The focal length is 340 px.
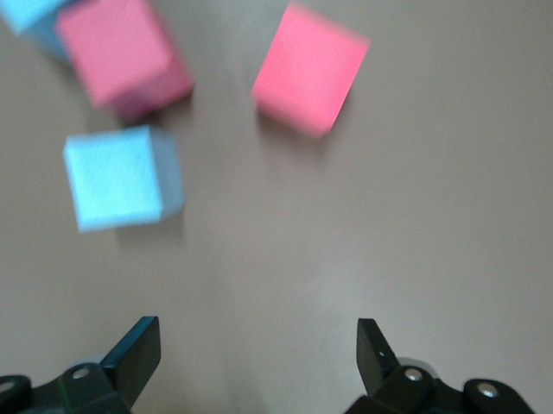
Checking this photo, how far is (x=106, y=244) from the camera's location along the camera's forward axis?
0.30 m

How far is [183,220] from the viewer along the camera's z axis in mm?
300

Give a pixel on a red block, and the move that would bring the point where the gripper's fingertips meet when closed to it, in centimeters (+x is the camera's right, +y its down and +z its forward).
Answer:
(309, 67), offset (3.1, -16.0, 6.3)

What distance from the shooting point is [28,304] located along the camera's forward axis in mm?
306

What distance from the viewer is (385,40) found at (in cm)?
28.4

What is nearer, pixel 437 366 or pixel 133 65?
pixel 133 65

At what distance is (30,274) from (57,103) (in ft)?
0.51

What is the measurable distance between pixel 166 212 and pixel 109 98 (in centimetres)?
8.9

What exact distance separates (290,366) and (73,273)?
0.22 meters

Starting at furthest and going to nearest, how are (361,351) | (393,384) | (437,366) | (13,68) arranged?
(437,366)
(13,68)
(361,351)
(393,384)

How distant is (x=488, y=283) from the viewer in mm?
314

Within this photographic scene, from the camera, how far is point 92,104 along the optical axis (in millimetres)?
285

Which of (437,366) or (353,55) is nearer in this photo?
(353,55)

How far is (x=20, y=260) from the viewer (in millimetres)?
301

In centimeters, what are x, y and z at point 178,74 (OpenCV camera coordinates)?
(-7.5, -10.1, 24.7)

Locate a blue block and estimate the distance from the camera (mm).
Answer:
(117,178), 232 mm

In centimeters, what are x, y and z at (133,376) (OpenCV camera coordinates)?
(-5.4, 6.2, 12.4)

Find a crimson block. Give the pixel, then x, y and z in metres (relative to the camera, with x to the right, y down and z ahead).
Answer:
(121, 53), at (-0.107, -0.106, 0.225)

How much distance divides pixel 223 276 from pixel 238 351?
75 millimetres

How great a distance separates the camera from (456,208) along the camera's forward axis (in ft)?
1.00
